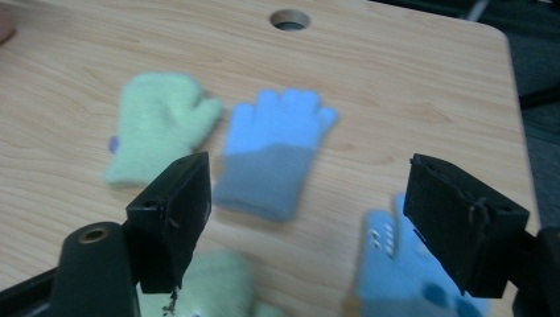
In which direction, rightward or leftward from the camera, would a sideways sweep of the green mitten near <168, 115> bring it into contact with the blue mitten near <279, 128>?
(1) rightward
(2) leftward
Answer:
1
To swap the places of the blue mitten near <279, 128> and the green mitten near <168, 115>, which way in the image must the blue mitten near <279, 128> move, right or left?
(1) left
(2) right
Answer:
1
